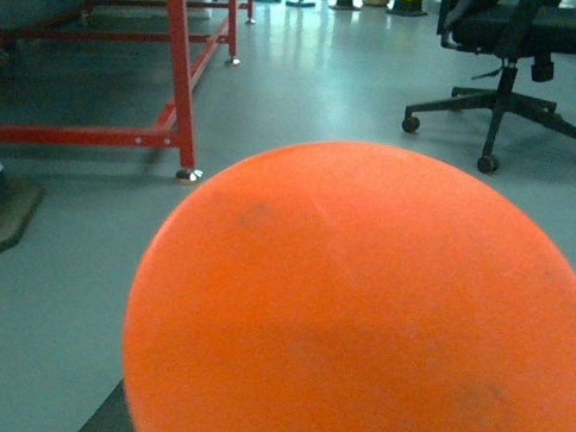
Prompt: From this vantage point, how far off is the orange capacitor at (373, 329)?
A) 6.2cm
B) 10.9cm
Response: A

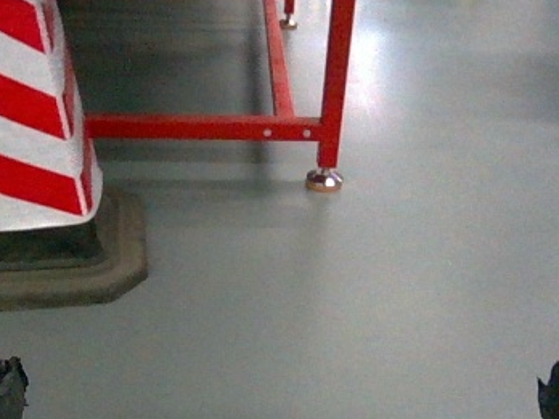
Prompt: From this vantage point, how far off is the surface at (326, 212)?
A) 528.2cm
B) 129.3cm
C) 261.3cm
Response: B

